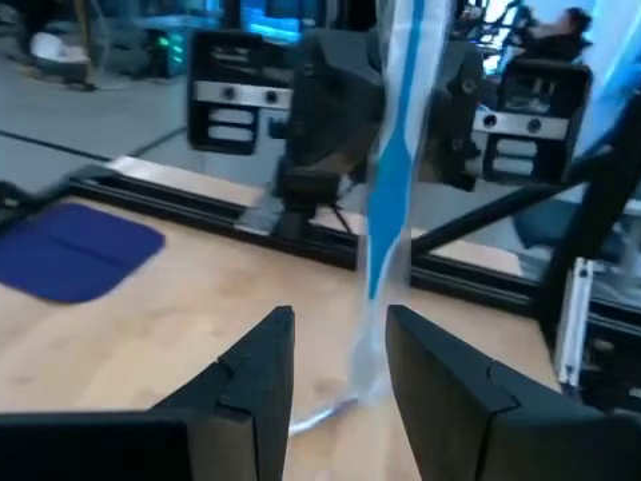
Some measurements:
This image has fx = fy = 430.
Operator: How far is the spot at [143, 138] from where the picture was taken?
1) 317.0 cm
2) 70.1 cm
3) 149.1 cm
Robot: 1)
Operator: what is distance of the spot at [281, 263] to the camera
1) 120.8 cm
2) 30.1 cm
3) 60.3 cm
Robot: 3)
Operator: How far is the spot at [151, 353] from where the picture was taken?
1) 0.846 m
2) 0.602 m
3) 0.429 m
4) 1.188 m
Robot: 3)
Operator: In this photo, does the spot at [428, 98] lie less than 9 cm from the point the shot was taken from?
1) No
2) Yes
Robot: 1)
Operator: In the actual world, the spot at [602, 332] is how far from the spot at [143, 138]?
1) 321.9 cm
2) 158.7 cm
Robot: 1)
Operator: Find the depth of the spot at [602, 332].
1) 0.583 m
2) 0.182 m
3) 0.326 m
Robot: 1)
